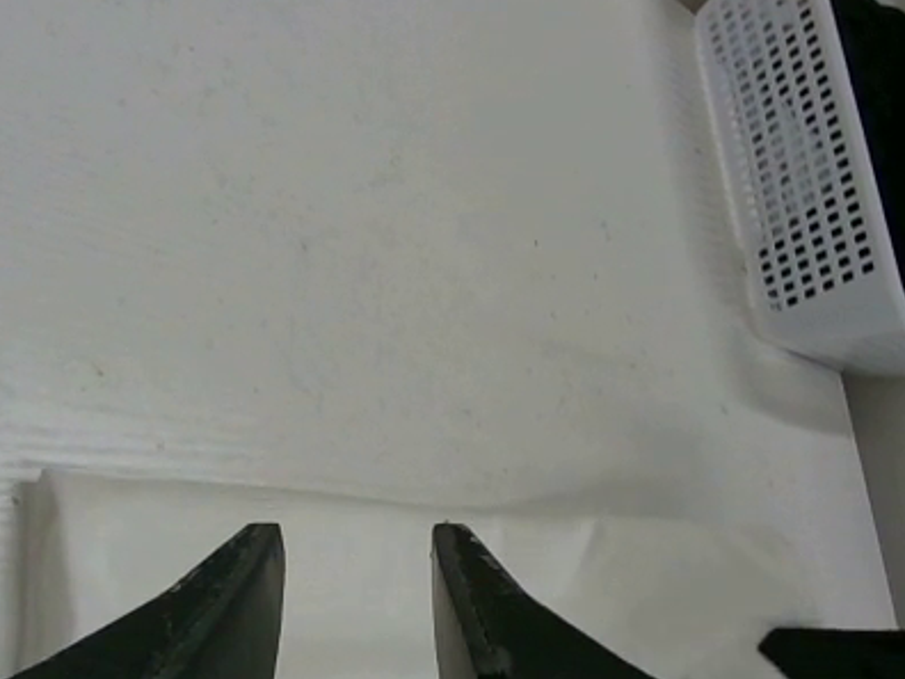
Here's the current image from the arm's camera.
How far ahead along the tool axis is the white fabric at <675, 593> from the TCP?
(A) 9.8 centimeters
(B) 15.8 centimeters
(B)
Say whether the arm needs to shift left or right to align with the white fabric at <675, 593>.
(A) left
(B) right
(B)
